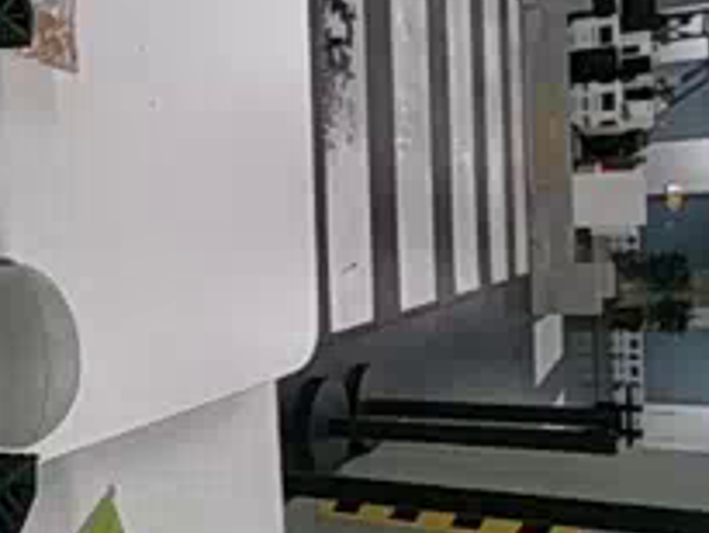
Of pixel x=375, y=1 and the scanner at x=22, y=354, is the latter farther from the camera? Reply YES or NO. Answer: NO
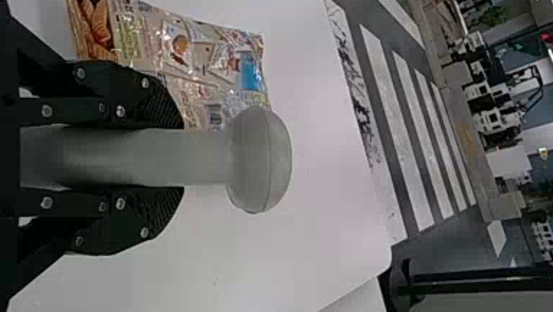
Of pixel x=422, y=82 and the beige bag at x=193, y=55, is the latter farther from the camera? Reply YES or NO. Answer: NO
